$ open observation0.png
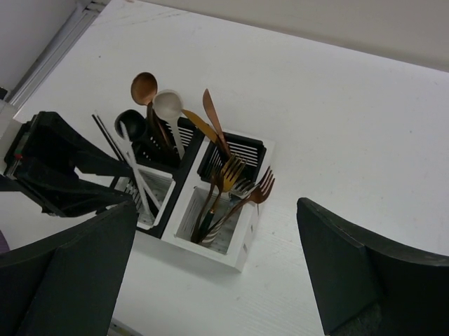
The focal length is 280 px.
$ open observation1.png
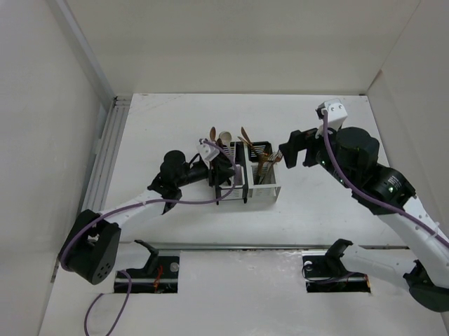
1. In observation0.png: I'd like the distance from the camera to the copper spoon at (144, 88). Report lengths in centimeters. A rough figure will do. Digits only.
42
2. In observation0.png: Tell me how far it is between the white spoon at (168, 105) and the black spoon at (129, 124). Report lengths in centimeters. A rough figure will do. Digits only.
7
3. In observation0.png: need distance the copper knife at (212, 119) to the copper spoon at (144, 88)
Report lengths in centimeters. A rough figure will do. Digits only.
12
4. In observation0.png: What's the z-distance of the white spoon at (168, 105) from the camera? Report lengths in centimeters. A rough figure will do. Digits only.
42
